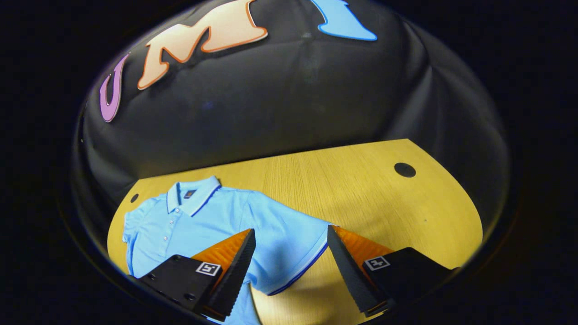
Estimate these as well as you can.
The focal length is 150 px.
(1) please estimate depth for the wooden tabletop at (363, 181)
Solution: 24.3 centimeters
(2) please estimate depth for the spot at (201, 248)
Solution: 16.3 centimeters
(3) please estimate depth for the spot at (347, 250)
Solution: 8.7 centimeters
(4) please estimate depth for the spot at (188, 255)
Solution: 14.6 centimeters
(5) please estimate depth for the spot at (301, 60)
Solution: 23.6 centimeters
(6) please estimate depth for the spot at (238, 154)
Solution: 36.3 centimeters
